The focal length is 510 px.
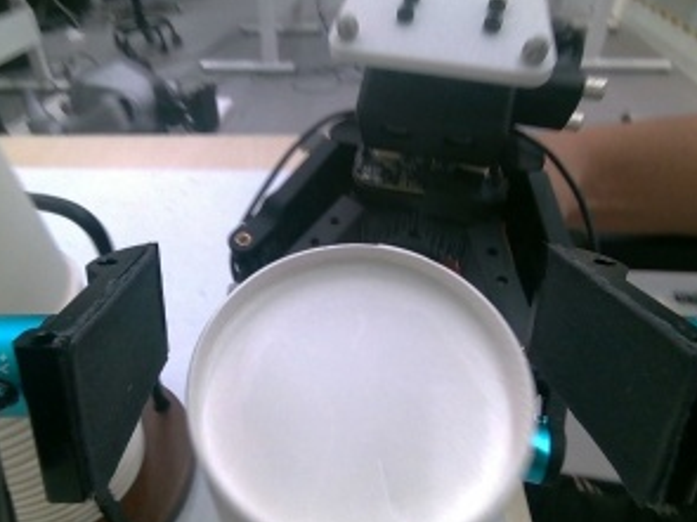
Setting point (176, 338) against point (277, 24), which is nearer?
point (176, 338)

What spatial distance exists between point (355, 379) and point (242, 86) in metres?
2.559

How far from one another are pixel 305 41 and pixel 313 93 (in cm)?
79.6

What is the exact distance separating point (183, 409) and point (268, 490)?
20.0cm

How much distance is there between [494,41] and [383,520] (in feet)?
0.365

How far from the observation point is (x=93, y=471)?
0.069 m

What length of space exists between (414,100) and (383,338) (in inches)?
3.24

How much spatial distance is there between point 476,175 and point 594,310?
0.086 m

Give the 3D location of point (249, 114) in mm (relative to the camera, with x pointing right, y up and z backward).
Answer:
(-431, 632, -2195)

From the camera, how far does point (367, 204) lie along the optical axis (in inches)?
6.76

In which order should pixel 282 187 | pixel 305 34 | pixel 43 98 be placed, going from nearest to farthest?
pixel 282 187
pixel 43 98
pixel 305 34

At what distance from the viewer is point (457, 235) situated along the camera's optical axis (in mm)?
167

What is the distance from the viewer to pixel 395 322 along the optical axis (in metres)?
0.087

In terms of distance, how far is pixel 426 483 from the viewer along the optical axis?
7.3 centimetres

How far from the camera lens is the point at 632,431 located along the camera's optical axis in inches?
3.13

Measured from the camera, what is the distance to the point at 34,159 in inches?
20.07

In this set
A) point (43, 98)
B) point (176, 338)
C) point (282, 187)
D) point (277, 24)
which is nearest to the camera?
point (282, 187)

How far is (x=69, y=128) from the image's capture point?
72.32 inches

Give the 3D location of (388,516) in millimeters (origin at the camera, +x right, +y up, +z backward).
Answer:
(5, -35, -70)

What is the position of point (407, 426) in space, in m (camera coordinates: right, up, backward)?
(0.009, -0.025, -0.078)

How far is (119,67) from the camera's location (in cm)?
185.9

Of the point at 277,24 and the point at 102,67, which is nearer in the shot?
the point at 102,67

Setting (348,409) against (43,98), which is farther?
(43,98)
